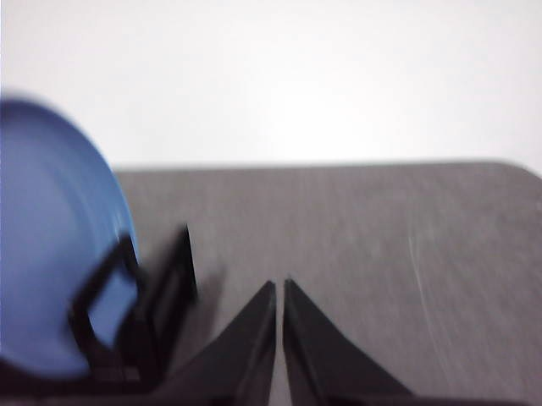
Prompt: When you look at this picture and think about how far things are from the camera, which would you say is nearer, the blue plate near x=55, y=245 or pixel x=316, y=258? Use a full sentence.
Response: Comparing the blue plate near x=55, y=245 with pixel x=316, y=258, the nearer to the camera is the blue plate near x=55, y=245.

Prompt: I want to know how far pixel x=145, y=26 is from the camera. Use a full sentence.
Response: Seen from the camera, pixel x=145, y=26 lies at a depth of 63.7 centimeters.

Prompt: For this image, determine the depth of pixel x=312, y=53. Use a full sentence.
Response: Looking through the camera, pixel x=312, y=53 is about 65.9 centimeters away.

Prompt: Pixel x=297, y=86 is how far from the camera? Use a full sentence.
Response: From the viewpoint of this photo, pixel x=297, y=86 is 68.3 centimeters away.

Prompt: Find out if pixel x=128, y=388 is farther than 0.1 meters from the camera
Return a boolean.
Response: true

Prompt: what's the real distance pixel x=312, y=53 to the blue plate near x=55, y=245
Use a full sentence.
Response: The blue plate near x=55, y=245 lies at a distance from pixel x=312, y=53 of about 51.4 centimeters.

